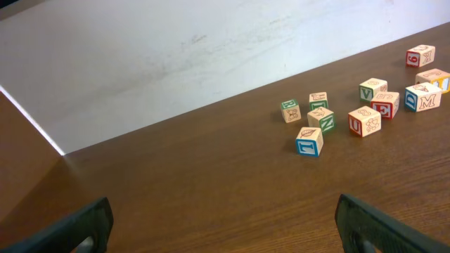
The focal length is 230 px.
Query: Suppose I rotate this shot 90° clockwise to make it portrait. Will the orange-marked block seen at <365, 121> sit higher or lower in the frame than the bold green-framed letter?
A. higher
B. lower
Result: B. lower
Query: Loading items starting from the right side of the image, is the red-marked block seen at <384, 105> loaded before or after the bold green-framed letter?
A. before
B. after
Result: A. before
Query: For the blue-faced block seen at <309, 141> to have a larger x coordinate than the red-marked block seen at <384, 105>, which way must the x-axis increase across the image: left or right?
A. right
B. left
Result: B. left
